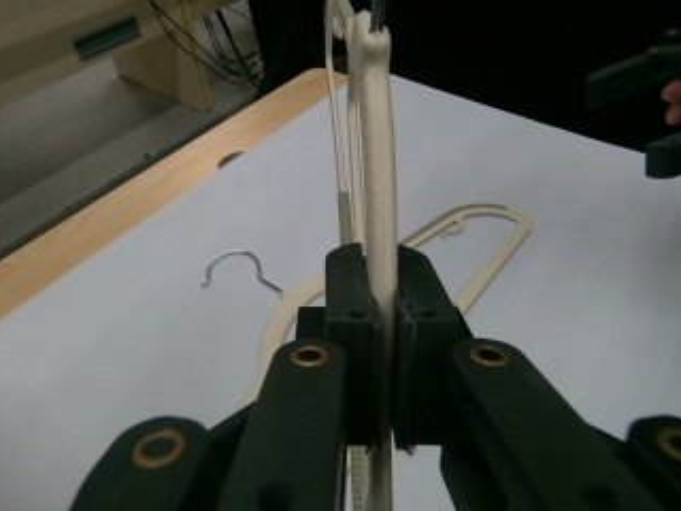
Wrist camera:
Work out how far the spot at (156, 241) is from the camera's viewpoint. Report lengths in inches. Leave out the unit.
17.1
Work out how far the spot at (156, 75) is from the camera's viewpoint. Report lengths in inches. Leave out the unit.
69.0
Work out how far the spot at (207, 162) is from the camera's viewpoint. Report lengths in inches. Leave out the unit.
21.5
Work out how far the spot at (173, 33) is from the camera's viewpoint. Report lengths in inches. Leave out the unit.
58.3
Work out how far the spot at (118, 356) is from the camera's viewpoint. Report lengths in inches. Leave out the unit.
13.9
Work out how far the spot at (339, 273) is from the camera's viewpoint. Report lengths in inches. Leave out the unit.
3.7
